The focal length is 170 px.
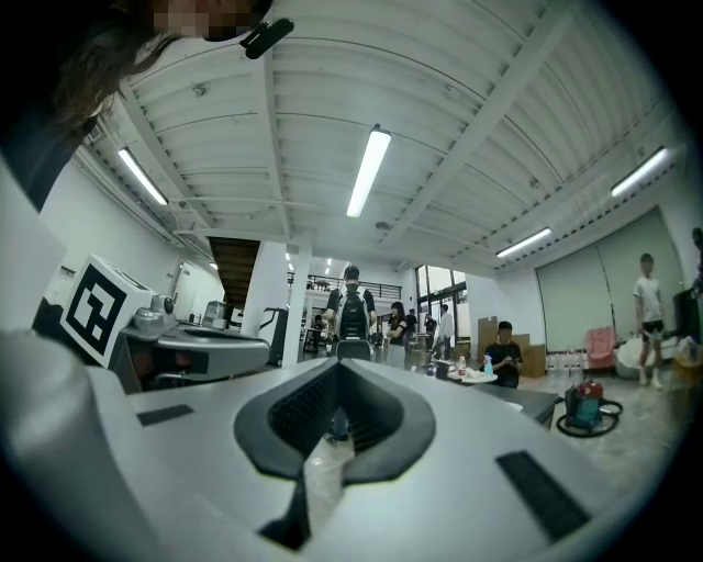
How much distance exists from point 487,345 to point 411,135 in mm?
5148

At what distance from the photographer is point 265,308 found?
320.1 centimetres

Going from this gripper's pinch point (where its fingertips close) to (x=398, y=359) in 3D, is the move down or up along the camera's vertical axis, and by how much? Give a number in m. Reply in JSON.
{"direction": "down", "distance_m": 1.150}

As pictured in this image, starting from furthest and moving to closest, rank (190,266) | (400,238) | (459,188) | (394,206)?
(190,266) > (400,238) > (394,206) > (459,188)

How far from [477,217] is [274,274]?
159.40 inches

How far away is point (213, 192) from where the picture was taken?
6.564 feet

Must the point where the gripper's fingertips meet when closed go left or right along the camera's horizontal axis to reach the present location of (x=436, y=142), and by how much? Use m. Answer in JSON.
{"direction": "right", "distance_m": 0.937}

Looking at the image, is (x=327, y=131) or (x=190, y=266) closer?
(x=327, y=131)

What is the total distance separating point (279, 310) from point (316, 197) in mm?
2050

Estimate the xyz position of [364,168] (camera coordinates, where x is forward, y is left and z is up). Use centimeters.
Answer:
(140.6, -18.6, 107.2)

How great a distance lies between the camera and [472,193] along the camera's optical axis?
69.87 inches

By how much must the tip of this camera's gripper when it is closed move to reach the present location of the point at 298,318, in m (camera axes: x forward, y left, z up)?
(2.504, 0.747, -0.570)

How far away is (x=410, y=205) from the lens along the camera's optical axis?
7.154 feet

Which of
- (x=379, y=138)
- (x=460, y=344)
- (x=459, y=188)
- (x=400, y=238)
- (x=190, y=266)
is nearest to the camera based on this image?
(x=379, y=138)

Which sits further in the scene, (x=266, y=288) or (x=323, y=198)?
(x=266, y=288)

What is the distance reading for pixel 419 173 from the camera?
1.684 m

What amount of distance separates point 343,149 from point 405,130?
0.672m

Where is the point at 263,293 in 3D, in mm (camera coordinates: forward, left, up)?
(3088, 1610, -258)

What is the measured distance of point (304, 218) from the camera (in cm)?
274.2

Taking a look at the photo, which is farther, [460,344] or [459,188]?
[460,344]

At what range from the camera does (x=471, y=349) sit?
13.615 feet

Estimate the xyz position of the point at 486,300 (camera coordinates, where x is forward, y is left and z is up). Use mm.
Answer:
(4078, -4226, -589)

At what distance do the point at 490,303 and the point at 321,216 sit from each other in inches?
201.47

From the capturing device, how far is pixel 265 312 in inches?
116.81

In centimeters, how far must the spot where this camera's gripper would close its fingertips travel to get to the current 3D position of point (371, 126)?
190.9

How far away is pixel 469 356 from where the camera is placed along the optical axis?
13.675 feet

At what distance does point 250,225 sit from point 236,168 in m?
1.325
